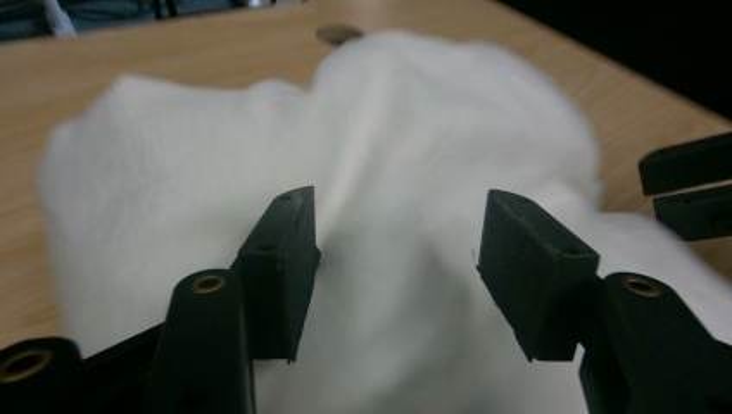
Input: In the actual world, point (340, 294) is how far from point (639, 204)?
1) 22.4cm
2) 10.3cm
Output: 1) 22.4cm
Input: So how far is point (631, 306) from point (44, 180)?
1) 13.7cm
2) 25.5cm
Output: 2) 25.5cm
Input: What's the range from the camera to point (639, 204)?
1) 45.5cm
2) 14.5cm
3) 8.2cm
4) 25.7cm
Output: 4) 25.7cm
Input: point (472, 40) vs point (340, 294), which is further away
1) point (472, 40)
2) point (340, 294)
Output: 1) point (472, 40)
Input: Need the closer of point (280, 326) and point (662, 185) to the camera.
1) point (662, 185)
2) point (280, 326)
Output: 2) point (280, 326)
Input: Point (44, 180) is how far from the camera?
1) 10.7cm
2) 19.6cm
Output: 2) 19.6cm
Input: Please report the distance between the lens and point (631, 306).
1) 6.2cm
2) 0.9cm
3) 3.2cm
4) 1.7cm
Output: 1) 6.2cm
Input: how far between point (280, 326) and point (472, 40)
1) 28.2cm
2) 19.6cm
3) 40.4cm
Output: 3) 40.4cm
